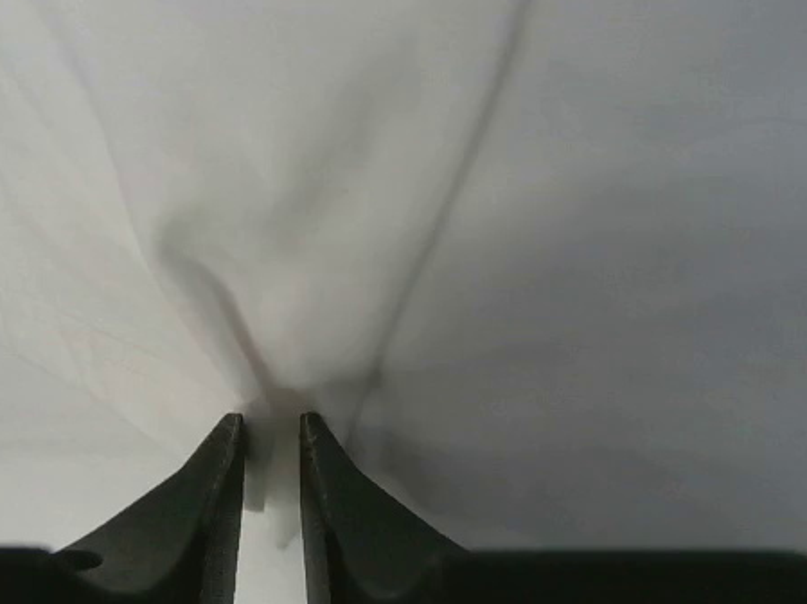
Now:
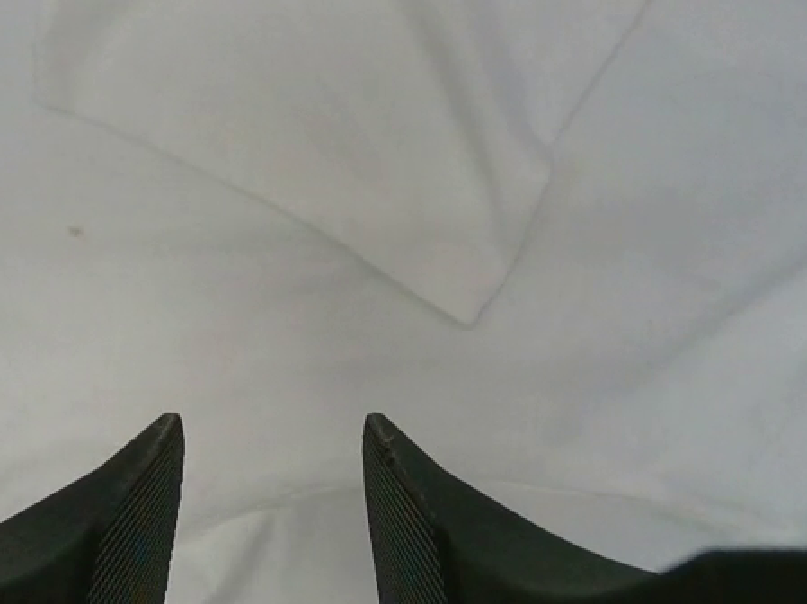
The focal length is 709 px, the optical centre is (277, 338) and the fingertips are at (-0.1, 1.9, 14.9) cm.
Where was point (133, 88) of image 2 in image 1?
out of view
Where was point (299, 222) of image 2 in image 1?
[138, 430]
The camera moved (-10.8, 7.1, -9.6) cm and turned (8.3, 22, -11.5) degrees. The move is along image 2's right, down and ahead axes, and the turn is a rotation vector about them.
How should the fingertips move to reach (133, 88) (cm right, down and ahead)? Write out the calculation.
Same point in image 1: out of view, so can't triangulate
Depth by eye ≈ 24.5 cm
Right of the camera = (x - centre x) * depth / focal length = (133 - 277) * 24.5 / 709 = -5.0 cm
Down from the camera = (y - centre y) * depth / focal length = (88 - 338) * 24.5 / 709 = -8.6 cm
Offset = (right, down, depth) - fingertips = (-5.0, -8.6, 24.5) - (-0.1, 1.9, 14.9) = (-4.9, -10.5, 9.6) cm
Would the fingertips close on that exact spot? no
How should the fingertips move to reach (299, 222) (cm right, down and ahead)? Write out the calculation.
Same point in image 1: (138, 430)
Lens distortion: small
With the camera's turn undone = (138, 430) rotated by (-8.3, -22, 11.5) degrees = (-226, 497)
Shift in x = -226 - 299 = -525 px
Pixels from centre = -226 - 277 = -503 px
Depth = (focal length * move right - pixels from centre * move ahead) / shift = (709 * (-10.8) - (-503) * (-9.6)) / (-525) = (-7657.2 - 4828.8) / (-525) = -12486 / (-525) = 23.8 cm
Right of the camera = (x - centre x) * depth / focal length = (299 - 277) * 23.8 / 709 = 0.7 cm
Down from the camera = (y - centre y) * depth / focal length = (222 - 338) * 23.8 / 709 = -3.9 cm
Offset = (right, down, depth) - fingertips = (0.7, -3.9, 23.8) - (-0.1, 1.9, 14.9) = (0.8, -5.8, 8.9) cm
Would the fingertips close on that exact spot? no
